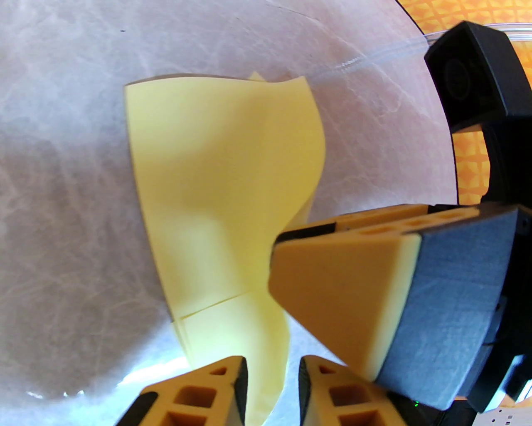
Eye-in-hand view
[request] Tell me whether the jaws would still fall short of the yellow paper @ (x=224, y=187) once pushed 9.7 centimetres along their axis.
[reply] No
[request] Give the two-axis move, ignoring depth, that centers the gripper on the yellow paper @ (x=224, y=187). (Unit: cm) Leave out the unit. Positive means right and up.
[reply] -1.0, +4.0
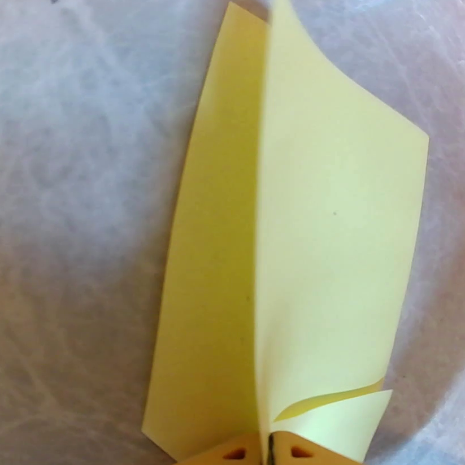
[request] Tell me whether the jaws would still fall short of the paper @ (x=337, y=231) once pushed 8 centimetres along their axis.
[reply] No
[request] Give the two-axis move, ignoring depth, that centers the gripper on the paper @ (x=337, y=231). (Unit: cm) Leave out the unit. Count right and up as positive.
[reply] +3.0, +3.9
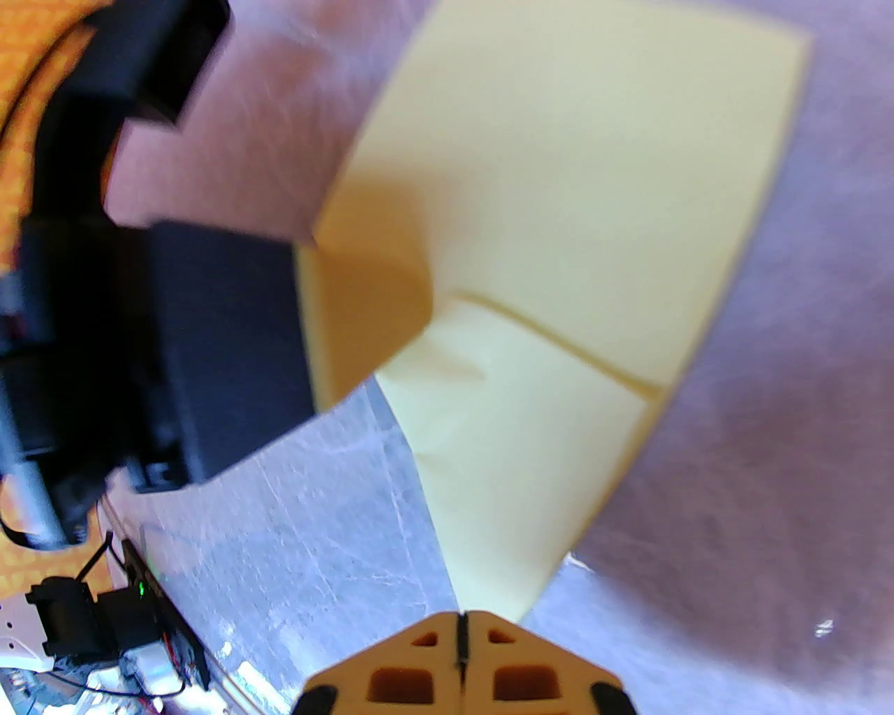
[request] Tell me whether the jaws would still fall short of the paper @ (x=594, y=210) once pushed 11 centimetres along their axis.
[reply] No
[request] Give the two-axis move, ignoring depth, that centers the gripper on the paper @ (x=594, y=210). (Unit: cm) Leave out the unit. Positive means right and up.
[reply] +3.0, +7.4
